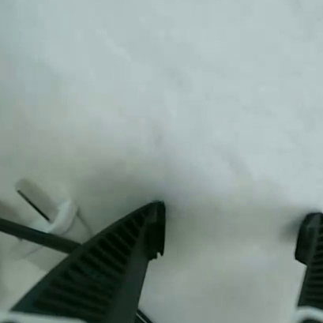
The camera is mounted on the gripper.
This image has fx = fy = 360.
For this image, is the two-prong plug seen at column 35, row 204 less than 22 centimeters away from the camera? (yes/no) Yes
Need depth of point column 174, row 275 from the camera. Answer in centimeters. The depth is 16.7 centimeters.
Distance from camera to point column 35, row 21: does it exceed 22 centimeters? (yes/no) No
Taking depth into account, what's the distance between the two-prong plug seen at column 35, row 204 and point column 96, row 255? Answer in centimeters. Roughly 5.3 centimeters.
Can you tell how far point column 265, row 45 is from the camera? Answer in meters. About 0.127 meters.
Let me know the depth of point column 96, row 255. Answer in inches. Roughly 4.1 inches from the viewpoint.
